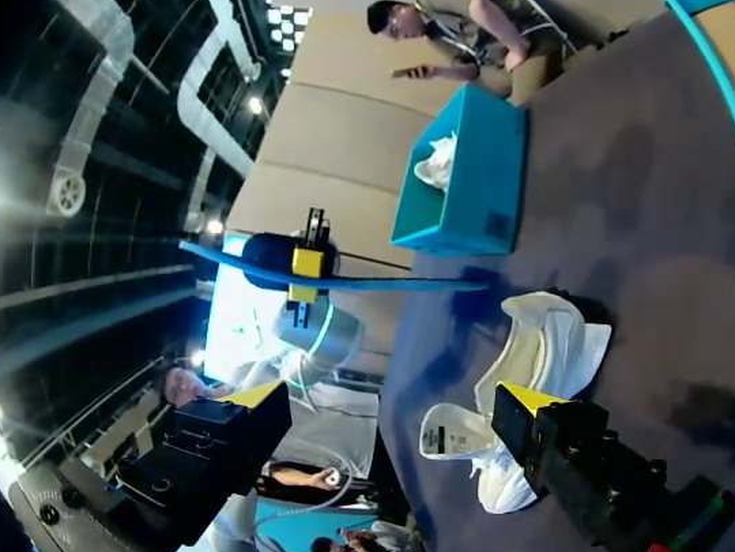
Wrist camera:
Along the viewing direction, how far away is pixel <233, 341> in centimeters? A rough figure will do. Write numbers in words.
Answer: one hundred eighty-three centimetres
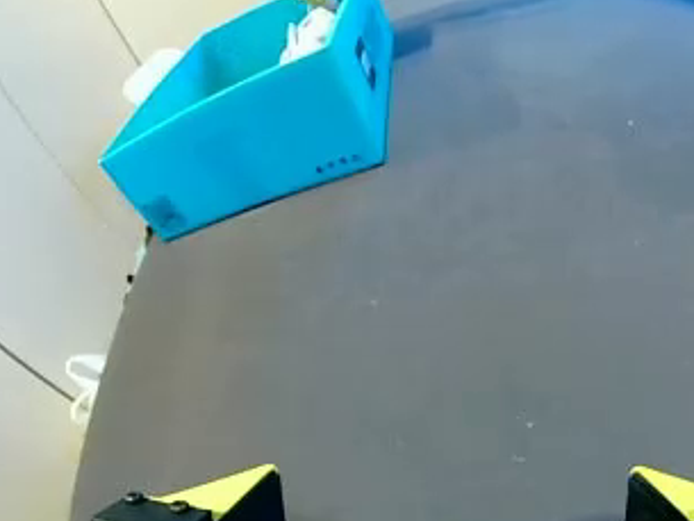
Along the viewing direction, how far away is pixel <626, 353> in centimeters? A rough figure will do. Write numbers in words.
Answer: twenty-five centimetres
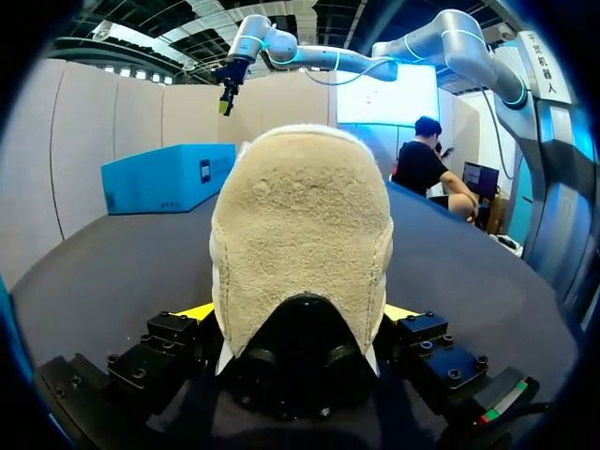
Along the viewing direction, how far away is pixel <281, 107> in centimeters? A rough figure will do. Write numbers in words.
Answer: two hundred seven centimetres
